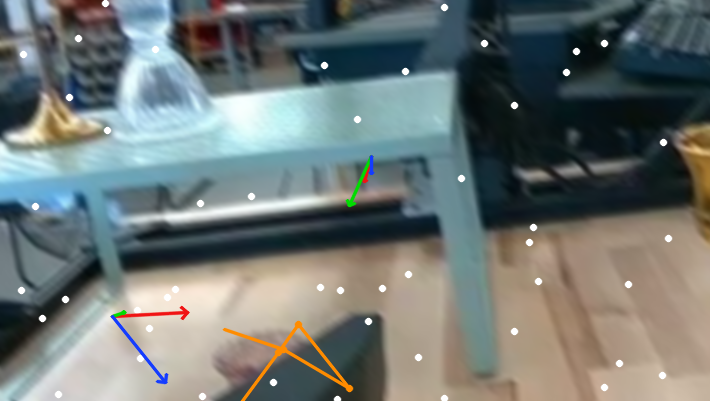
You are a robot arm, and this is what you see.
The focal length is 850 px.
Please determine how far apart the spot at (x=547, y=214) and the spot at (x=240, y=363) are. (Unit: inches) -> Just about 13.6 inches.
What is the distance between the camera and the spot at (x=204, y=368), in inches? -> Around 24.3 inches.
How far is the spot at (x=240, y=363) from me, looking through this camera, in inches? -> I'd say 24.0 inches.
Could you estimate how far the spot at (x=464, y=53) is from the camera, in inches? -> 28.5 inches from the camera.
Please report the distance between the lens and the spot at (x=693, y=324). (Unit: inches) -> The depth is 21.5 inches.
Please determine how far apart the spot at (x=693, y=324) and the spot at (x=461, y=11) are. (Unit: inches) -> Approximately 13.1 inches.
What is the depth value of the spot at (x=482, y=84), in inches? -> Close to 29.3 inches.
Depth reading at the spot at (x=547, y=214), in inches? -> 31.8 inches.
